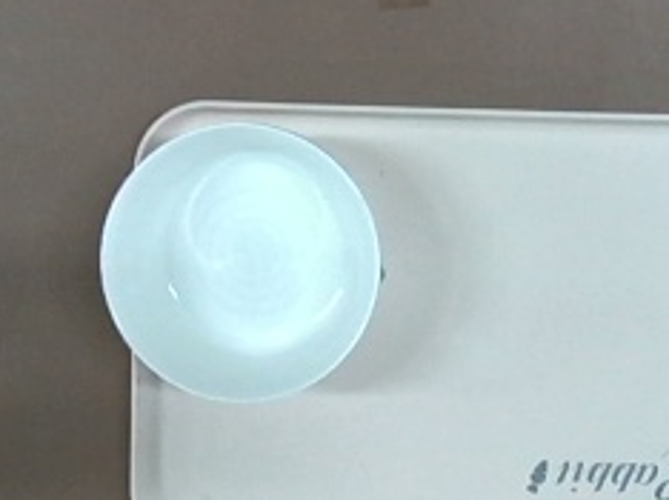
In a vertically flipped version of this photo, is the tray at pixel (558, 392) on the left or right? right
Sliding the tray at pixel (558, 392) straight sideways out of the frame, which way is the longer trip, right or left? left
